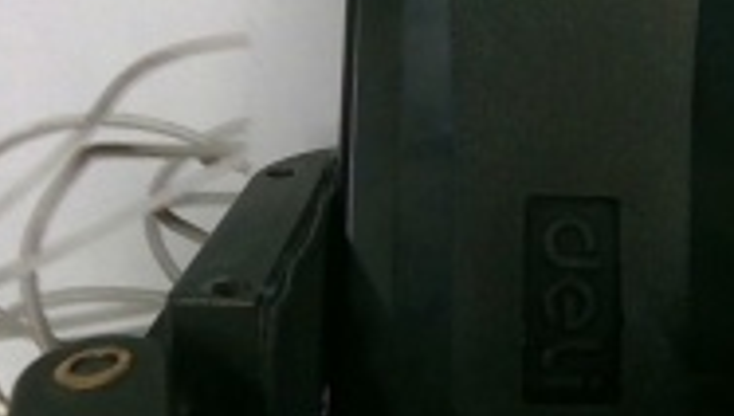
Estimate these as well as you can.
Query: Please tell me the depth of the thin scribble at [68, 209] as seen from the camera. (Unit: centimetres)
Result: 11.6 centimeters
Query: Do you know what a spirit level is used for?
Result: It is used to check whether a surface is perfectly horizontal or vertical.
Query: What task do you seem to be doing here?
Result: Wiping a whiteboard, it seems
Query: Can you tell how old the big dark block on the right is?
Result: No, I can't tell its age from a photo.
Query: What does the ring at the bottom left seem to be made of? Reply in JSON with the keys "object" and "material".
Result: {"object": "ring", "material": "brass-coloured metal"}
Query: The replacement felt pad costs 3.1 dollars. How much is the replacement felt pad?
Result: 3.1 dollars
